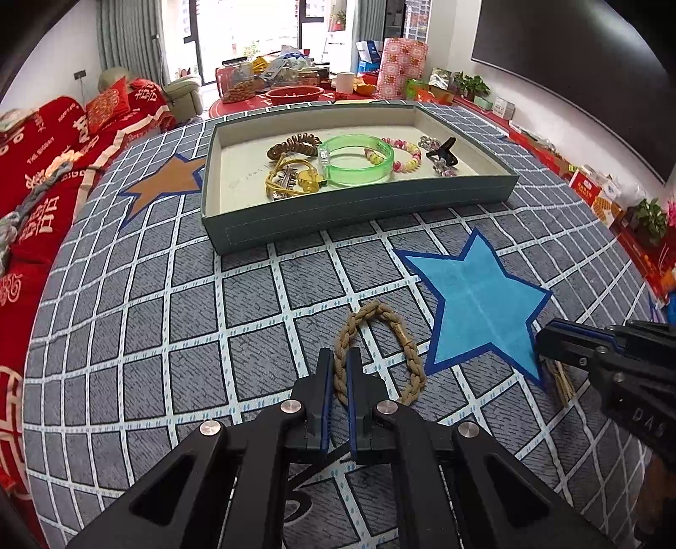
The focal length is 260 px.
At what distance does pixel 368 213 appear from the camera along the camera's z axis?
18.6cm

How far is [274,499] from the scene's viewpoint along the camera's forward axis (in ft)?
0.132

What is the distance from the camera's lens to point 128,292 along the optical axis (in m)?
0.147

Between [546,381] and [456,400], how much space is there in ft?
0.235

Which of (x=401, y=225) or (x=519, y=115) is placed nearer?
(x=401, y=225)

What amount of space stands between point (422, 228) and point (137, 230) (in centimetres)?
25.4

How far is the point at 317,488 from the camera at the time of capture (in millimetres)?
93

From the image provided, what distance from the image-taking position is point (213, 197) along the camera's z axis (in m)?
0.181

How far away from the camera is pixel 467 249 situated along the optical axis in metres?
0.183

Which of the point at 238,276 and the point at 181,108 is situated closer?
the point at 238,276

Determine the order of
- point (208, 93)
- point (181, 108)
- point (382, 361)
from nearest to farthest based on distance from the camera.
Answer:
point (382, 361) < point (181, 108) < point (208, 93)

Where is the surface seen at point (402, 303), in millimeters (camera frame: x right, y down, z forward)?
(37, 9, 153)

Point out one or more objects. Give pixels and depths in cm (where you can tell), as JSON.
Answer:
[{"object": "pink bead bracelet", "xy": [406, 154]}, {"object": "grey-green tray", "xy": [359, 207], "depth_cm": 17.8}, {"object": "red sofa", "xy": [42, 169]}, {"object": "cluttered red table", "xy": [296, 85]}, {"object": "green bangle", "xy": [359, 163]}, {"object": "tan braided bracelet", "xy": [393, 334]}]

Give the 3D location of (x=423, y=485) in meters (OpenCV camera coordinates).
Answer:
(0.018, 0.043, 0.044)

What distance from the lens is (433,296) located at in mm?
157

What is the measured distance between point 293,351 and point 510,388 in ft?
0.418

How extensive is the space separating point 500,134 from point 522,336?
463 millimetres

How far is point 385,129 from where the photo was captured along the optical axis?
1.028ft
